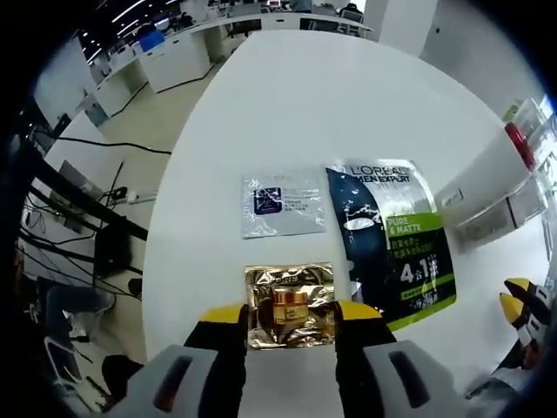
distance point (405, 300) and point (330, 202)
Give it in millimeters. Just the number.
102
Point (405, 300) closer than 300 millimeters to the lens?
yes
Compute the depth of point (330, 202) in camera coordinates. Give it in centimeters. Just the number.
14.4
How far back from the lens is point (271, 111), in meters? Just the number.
0.188
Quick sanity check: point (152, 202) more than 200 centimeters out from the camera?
no
